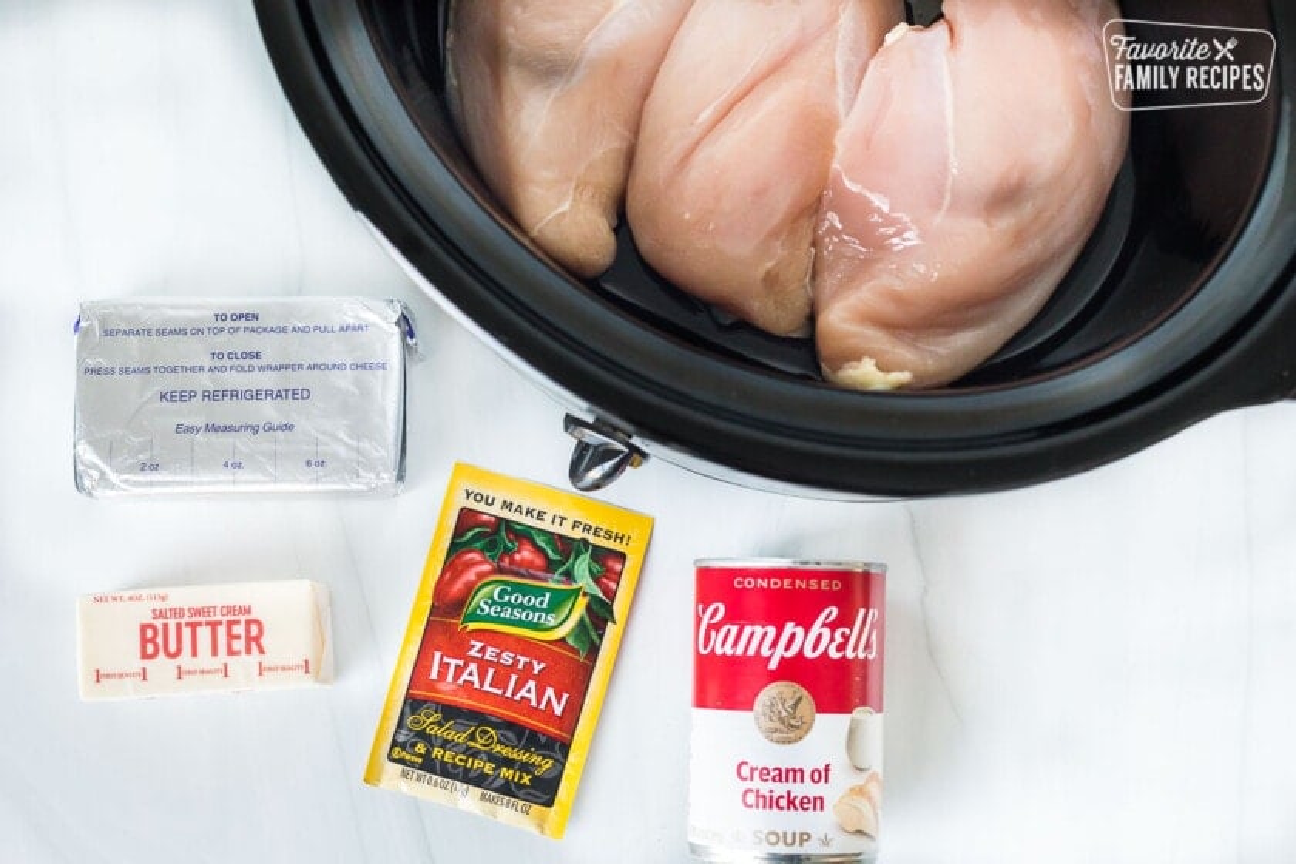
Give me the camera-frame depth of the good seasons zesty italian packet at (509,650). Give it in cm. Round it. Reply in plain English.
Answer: Measured from the camera, the good seasons zesty italian packet at (509,650) is 63 centimetres away.
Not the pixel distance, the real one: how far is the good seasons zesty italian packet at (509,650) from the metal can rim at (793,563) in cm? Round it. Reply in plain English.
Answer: The distance separating the good seasons zesty italian packet at (509,650) and the metal can rim at (793,563) is roughly 11 centimetres.
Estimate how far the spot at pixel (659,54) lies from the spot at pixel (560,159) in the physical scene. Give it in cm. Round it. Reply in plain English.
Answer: Taking depth into account, the spot at pixel (560,159) and the spot at pixel (659,54) are 4 centimetres apart.
